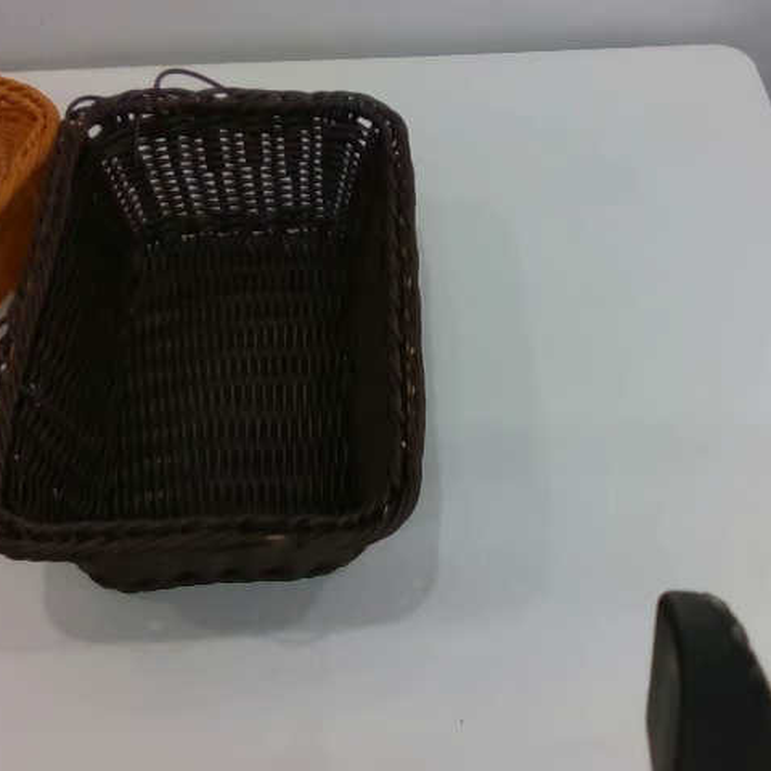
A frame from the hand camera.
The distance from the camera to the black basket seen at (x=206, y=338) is 57.6 centimeters.
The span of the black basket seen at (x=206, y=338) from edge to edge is 20.6 centimeters.
